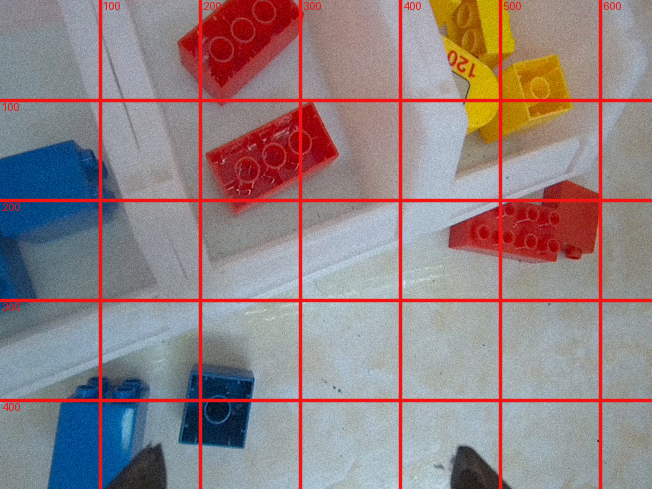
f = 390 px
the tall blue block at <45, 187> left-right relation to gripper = left
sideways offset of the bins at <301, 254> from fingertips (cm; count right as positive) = -0.4
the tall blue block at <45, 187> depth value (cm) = 16.9
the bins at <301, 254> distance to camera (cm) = 18.2
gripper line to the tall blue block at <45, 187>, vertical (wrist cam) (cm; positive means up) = 3.3
